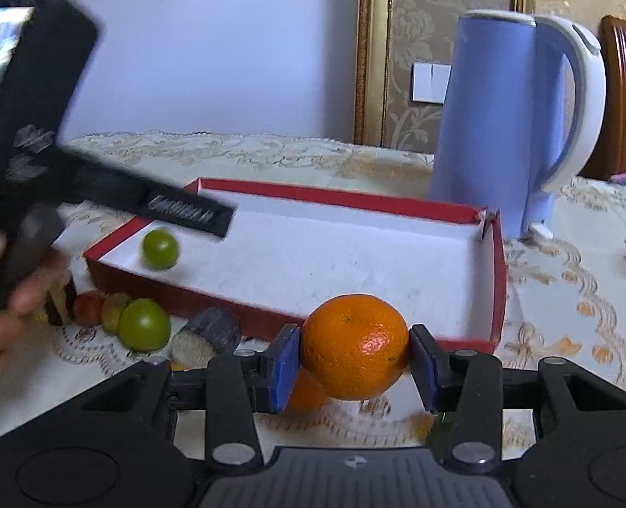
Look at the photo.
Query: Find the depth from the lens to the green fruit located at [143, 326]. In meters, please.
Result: Estimated at 0.247 m.
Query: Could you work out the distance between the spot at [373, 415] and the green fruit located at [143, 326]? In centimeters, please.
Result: About 15.3 cm apart.
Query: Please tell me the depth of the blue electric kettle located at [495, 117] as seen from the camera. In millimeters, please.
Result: It's 348 mm away.
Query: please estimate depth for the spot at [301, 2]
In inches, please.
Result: 34.4 in from the camera.
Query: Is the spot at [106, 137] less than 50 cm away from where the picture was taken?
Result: No.
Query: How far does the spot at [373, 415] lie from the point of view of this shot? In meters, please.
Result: About 0.215 m.
